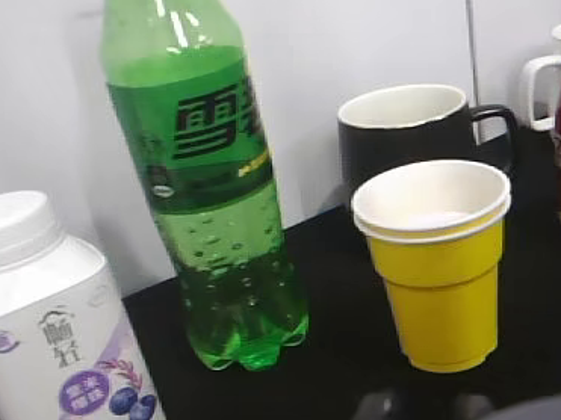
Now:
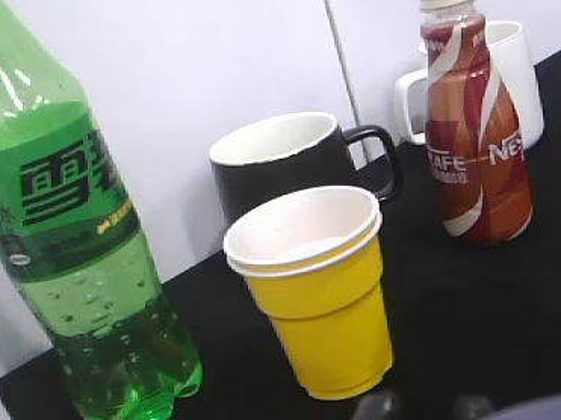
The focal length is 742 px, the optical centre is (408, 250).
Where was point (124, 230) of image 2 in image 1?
[261, 176]
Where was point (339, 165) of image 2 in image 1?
[463, 141]
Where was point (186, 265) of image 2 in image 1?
[297, 219]
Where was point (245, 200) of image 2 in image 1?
[368, 163]
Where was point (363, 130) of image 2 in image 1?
[489, 109]
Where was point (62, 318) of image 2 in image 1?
[193, 252]
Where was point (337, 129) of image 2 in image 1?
[466, 105]
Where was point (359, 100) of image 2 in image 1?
[482, 78]
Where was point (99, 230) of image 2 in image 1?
[239, 173]
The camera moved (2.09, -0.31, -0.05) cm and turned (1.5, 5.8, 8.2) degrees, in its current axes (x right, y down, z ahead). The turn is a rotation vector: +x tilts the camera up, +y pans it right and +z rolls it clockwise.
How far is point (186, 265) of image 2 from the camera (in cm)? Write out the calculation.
Match in image 1: (297, 219)
Lens distortion: small
With the camera's turn undone = (297, 219) rotated by (-1.5, -5.8, -8.2) degrees = (217, 260)
Parallax in x = 217 - 186 = 31 px
Pixels from centre = 217 - 408 = -191 px
Depth = (focal length * move right - pixels from centre * move ahead) / parallax = (742 * 2.09 - (-191) * (-0.05)) / 31 = (1550.78 - 9.55) / 31 = 1541.23 / 31 = 49.7 cm
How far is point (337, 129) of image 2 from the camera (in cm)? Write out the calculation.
Match in image 1: (466, 105)
Lens distortion: small
With the camera's turn undone = (466, 105) rotated by (-1.5, -5.8, -8.2) degrees = (371, 124)
Parallax in x = 371 - 337 = 34 px
Pixels from centre = 371 - 408 = -37 px
Depth = (focal length * move right - pixels from centre * move ahead) / parallax = (742 * 2.09 - (-37) * (-0.05)) / 34 = (1550.78 - 1.85) / 34 = 1548.93 / 34 = 45.6 cm
